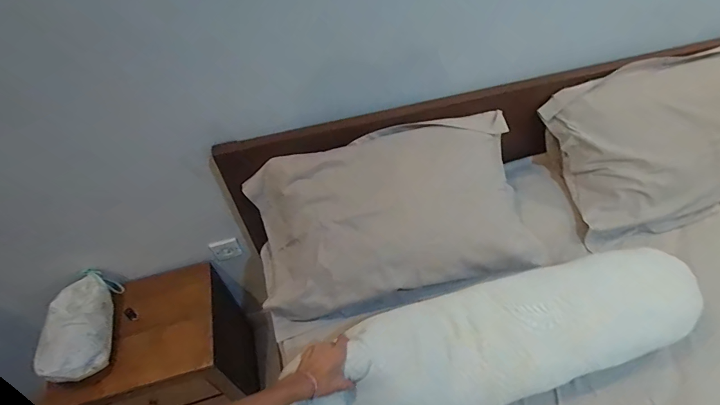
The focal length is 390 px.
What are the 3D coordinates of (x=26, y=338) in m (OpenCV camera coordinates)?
(-0.951, 0.388, 1.135)

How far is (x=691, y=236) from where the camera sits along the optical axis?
1.026m

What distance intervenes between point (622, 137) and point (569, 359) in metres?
0.602

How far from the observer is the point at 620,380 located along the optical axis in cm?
80.6

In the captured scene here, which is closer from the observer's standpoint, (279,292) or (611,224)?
(279,292)

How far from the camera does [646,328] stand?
0.777m

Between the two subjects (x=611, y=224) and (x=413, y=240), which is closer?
(x=413, y=240)

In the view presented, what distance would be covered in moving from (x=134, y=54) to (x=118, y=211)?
1.789ft

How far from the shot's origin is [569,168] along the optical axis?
1110mm

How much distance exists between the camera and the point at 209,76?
0.742 meters

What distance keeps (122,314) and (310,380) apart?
2.573ft

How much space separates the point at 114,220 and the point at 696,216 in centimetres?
152.0

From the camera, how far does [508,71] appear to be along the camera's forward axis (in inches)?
51.03

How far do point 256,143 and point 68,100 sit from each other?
39.5 cm

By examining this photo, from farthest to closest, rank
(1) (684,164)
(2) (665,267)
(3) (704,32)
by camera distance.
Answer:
(3) (704,32) > (1) (684,164) > (2) (665,267)

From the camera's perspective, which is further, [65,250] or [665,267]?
[65,250]

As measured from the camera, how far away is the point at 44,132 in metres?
0.675

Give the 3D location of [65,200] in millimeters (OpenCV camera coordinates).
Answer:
(-639, -5, 864)

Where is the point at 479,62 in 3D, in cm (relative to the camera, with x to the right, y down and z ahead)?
(37.7, -44.1, 124.3)

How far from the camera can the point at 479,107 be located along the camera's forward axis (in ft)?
3.428

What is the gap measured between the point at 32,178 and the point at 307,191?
1.774ft

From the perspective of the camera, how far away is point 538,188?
1.143 metres

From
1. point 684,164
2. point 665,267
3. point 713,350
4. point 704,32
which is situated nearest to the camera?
point 665,267
